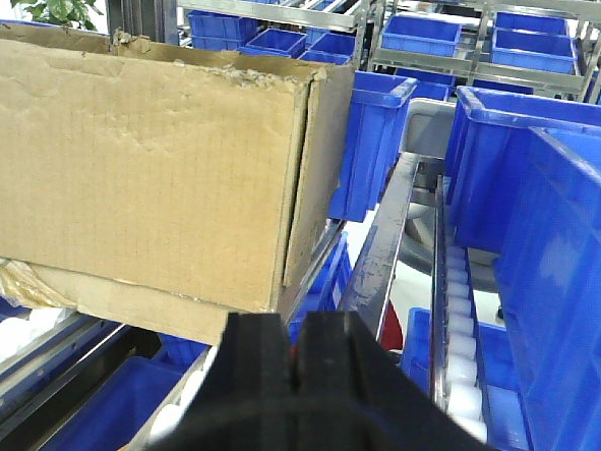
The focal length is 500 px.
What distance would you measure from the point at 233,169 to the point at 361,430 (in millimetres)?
248

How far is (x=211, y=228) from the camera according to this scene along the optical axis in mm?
327

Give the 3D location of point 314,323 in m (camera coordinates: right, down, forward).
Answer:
(0.003, 0.021, 0.111)

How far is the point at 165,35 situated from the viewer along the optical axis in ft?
2.737

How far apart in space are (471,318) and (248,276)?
0.866 feet

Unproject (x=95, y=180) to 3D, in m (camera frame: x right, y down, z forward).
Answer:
(-0.136, -0.030, 0.332)

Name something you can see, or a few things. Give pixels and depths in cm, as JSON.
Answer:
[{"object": "blue bin", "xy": [368, 137], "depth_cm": 61.4}]

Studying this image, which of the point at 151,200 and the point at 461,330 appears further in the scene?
the point at 461,330

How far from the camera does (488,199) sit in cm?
60.8

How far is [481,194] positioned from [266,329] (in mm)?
554

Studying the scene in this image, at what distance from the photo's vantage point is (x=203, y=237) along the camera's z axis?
0.330 metres

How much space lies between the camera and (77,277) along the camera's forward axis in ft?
1.202

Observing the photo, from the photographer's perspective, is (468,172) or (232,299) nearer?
(232,299)

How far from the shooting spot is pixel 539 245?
0.418m

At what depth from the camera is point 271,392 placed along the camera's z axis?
0.088 m

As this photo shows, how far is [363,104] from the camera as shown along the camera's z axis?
59.5cm

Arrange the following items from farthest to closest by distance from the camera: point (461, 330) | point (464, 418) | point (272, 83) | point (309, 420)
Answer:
1. point (461, 330)
2. point (464, 418)
3. point (272, 83)
4. point (309, 420)
